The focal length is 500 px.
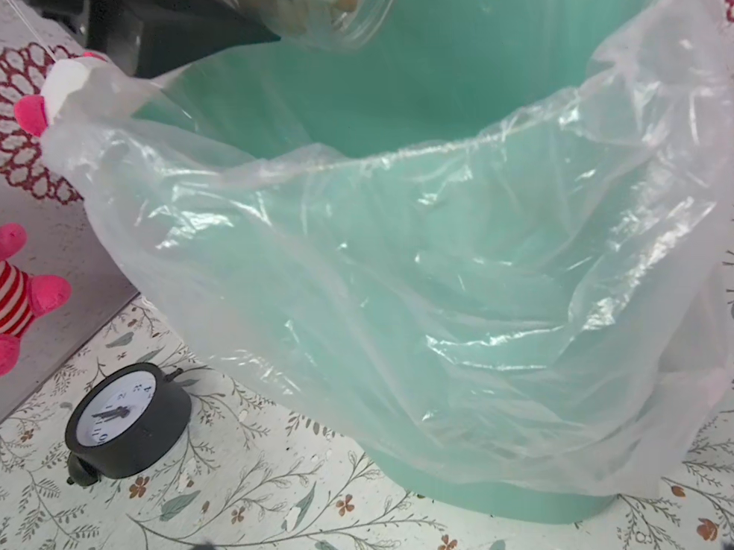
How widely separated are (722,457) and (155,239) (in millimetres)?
322

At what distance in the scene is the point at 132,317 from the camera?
0.659 metres

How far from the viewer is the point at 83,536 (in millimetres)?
448

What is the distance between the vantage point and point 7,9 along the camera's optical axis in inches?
25.19

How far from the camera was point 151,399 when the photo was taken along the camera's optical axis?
1.560 feet

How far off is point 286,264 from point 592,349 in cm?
9.3

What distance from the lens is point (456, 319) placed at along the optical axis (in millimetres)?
150

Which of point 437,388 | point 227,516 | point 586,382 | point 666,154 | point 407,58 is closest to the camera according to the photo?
point 666,154

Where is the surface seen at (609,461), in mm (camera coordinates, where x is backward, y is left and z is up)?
(-182, -97, -70)

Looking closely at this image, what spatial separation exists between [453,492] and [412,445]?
0.442 feet

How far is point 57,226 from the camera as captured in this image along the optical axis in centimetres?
70.6

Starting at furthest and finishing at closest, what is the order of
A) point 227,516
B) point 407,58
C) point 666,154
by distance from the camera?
point 227,516 > point 407,58 > point 666,154

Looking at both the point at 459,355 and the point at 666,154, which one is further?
the point at 459,355

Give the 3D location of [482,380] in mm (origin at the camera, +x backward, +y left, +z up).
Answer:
(-161, -39, -33)

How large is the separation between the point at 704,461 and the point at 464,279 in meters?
0.250

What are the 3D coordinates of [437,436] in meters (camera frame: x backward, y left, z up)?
(-0.187, -0.028, -0.057)

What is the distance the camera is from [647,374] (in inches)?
5.76

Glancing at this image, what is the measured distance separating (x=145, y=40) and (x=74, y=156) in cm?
4.5

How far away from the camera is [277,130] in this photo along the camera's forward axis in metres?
0.288

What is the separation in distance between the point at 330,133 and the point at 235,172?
0.183 m

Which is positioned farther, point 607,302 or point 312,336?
point 312,336

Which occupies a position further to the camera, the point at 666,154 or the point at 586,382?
the point at 586,382

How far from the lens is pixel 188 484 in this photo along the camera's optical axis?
0.439 m
